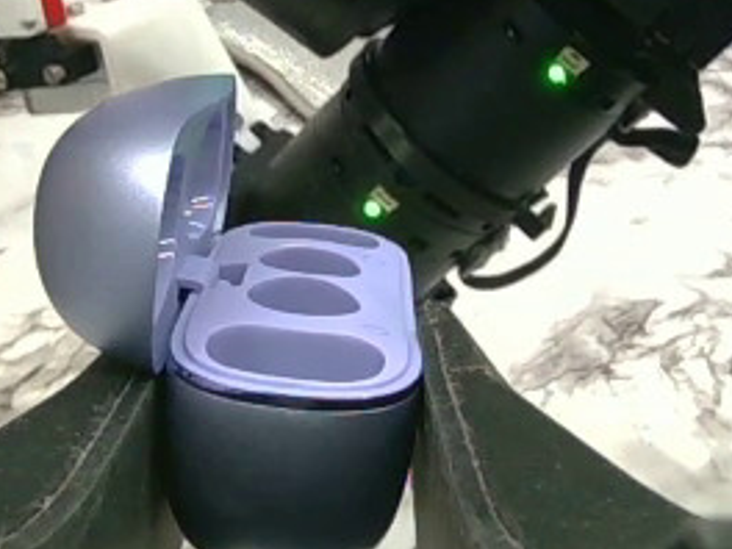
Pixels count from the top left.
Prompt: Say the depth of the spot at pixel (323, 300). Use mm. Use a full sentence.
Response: From the lens, the spot at pixel (323, 300) is about 130 mm away.

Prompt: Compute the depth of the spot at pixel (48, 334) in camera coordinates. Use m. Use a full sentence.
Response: Along the camera's viewing axis, the spot at pixel (48, 334) is 0.438 m out.

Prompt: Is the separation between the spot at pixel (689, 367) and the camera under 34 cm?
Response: no

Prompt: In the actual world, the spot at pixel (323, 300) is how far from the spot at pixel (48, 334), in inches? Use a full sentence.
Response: The straight-line distance between the spot at pixel (323, 300) and the spot at pixel (48, 334) is 13.1 in.

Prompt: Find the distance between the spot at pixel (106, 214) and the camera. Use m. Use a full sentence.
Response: The z-distance from the camera to the spot at pixel (106, 214) is 0.105 m.

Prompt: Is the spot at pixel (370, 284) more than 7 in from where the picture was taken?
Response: no

